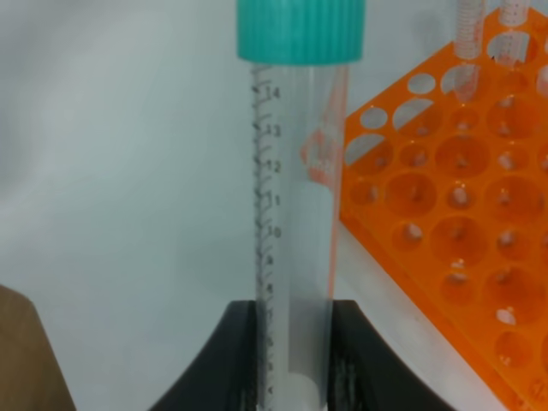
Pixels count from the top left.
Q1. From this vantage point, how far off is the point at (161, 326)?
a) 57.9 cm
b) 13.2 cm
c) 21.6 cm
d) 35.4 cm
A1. d)

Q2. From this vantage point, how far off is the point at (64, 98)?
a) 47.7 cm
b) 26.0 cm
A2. a)

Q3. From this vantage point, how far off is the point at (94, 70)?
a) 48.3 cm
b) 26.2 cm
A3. a)

